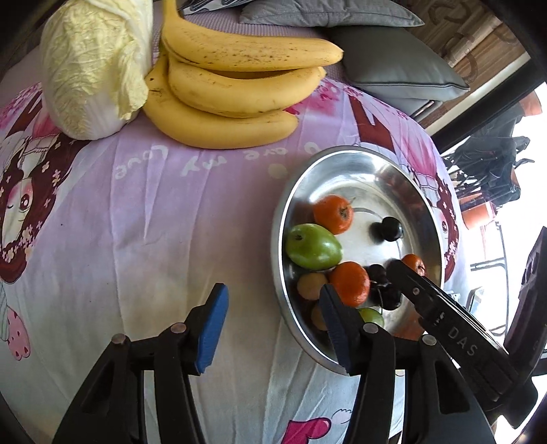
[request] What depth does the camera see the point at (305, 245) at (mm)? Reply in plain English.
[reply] The depth of the point at (305, 245) is 150 mm.
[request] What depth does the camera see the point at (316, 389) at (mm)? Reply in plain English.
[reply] The depth of the point at (316, 389) is 151 mm.
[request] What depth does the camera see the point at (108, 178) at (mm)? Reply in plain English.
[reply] The depth of the point at (108, 178) is 141 mm.
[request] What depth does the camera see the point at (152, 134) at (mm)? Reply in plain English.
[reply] The depth of the point at (152, 134) is 162 mm.
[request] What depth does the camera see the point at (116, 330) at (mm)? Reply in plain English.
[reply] The depth of the point at (116, 330) is 118 mm.
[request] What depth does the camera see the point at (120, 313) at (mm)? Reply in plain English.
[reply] The depth of the point at (120, 313) is 124 mm.
